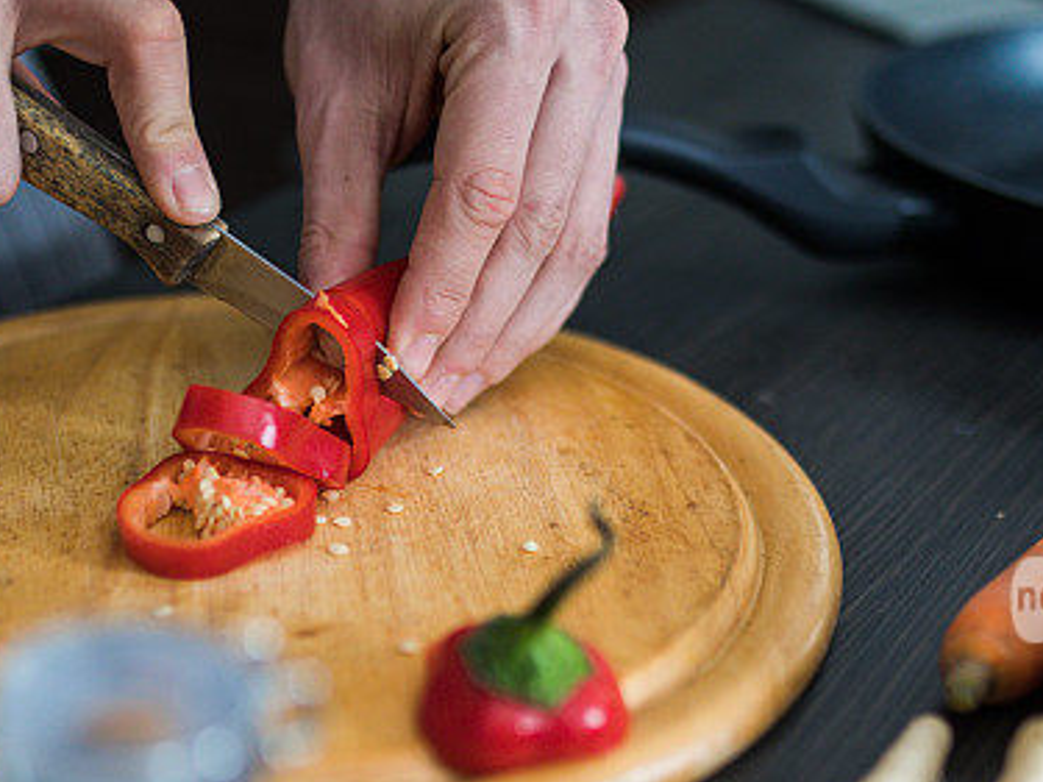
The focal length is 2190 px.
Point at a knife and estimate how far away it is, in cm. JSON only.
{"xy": [162, 237], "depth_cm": 71.8}
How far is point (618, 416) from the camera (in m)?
0.762
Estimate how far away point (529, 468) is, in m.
0.728
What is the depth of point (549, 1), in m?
0.747
